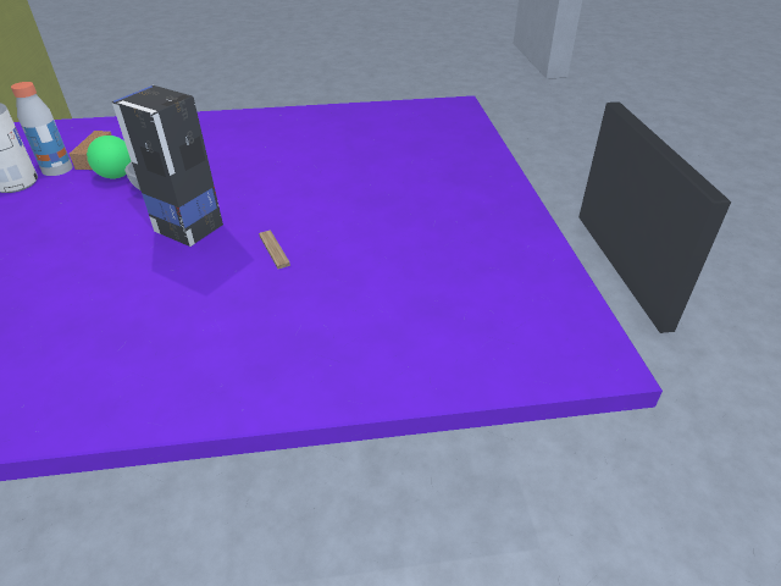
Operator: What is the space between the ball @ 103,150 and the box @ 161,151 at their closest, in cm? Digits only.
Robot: 14.7
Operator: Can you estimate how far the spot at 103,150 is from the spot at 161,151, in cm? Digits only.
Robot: 25.3
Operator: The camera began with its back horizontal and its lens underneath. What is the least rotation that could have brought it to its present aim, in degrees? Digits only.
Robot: 50
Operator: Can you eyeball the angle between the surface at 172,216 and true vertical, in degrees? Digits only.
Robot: 0
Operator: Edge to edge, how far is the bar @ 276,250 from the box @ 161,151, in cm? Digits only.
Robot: 6.3
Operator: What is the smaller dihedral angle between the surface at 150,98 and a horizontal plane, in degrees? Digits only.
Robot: 0
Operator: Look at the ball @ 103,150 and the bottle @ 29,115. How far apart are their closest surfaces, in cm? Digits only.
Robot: 5.5
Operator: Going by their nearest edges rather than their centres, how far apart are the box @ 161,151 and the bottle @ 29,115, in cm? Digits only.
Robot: 26.1
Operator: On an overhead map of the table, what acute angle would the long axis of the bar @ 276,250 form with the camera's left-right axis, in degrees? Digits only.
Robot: 64
